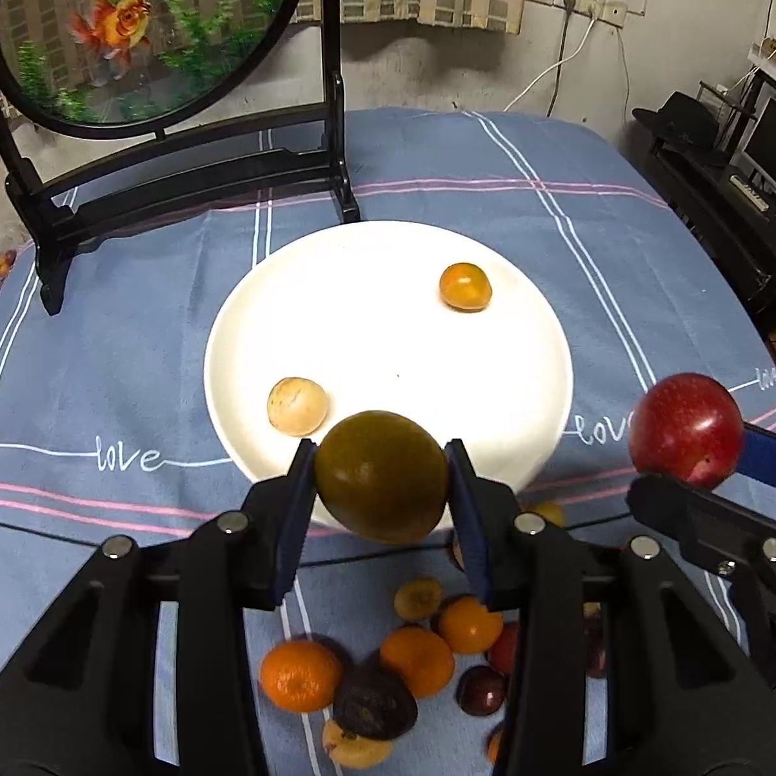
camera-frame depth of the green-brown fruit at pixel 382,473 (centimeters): 9.7
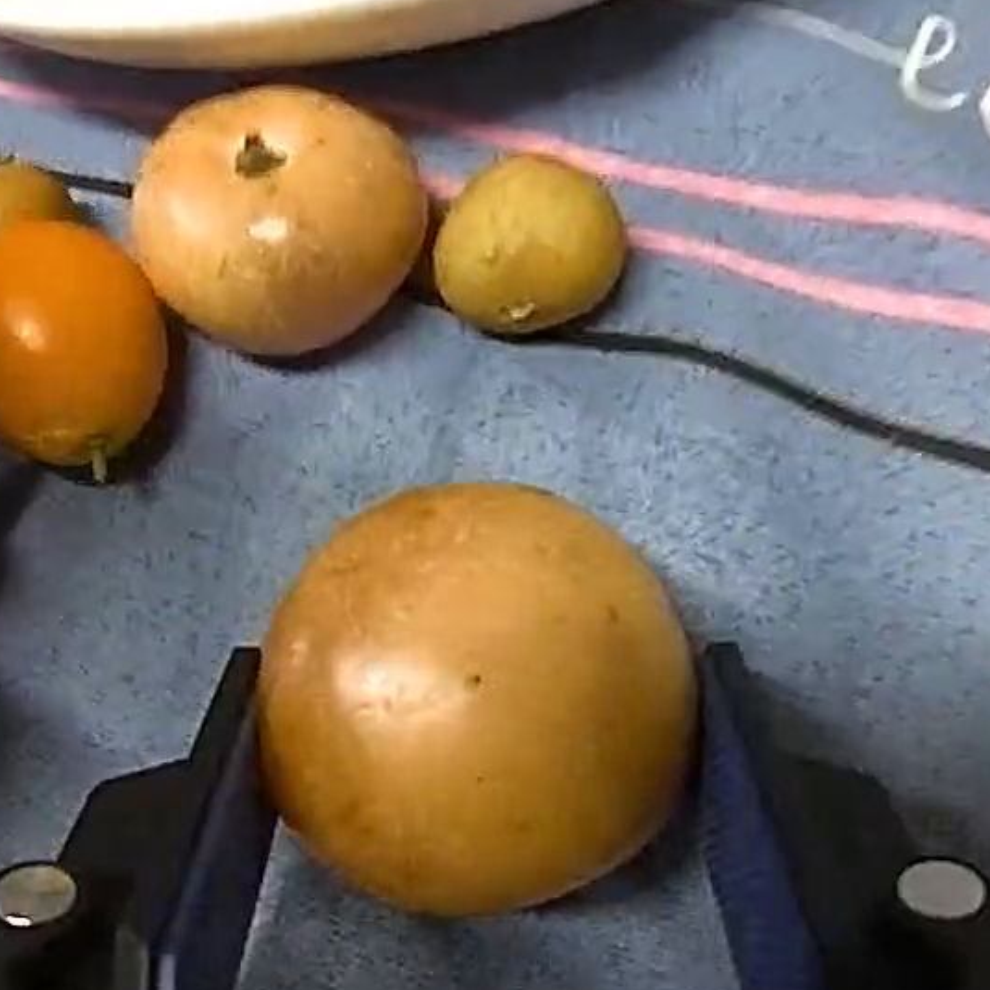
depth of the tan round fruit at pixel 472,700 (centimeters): 10.0
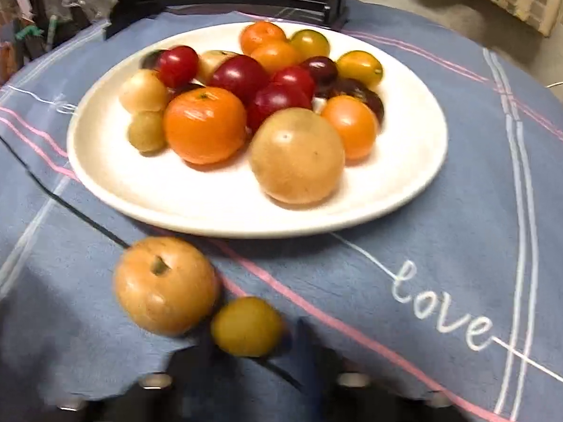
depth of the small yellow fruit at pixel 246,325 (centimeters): 10.8
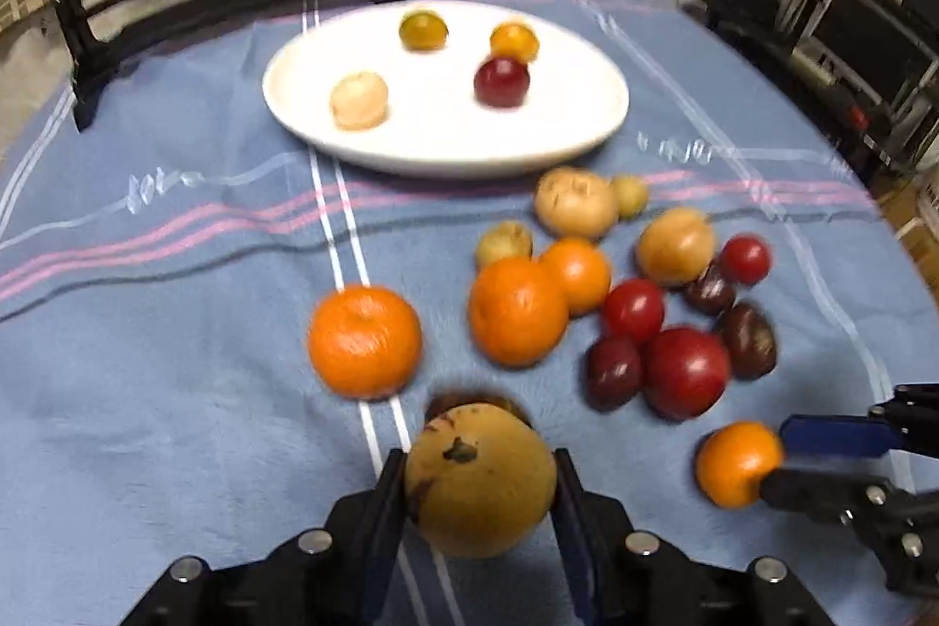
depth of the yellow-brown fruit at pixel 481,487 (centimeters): 9.8
